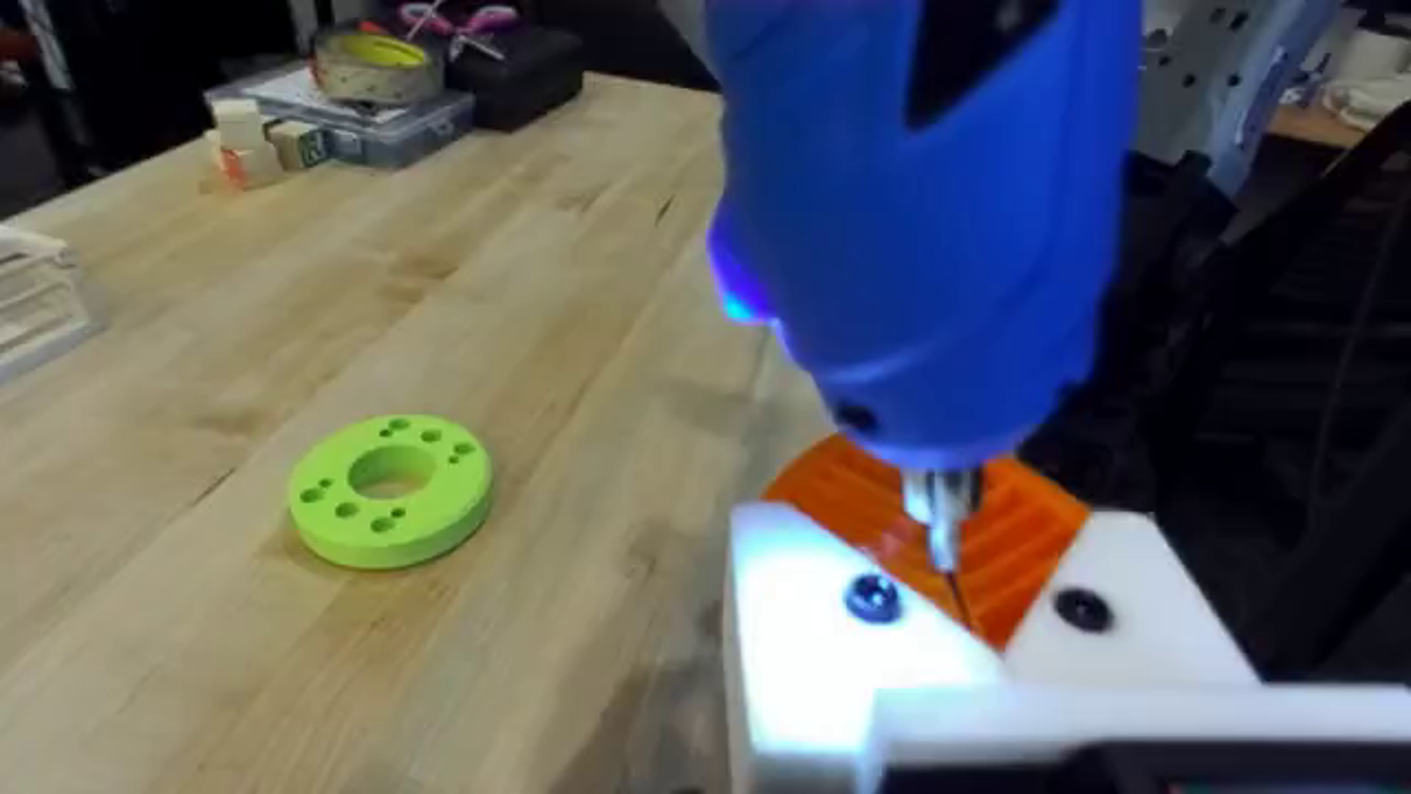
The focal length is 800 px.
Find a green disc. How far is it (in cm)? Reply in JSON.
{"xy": [389, 484], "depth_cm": 38.4}
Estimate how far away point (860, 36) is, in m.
0.076
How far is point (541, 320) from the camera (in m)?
0.519
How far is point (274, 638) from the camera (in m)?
0.318
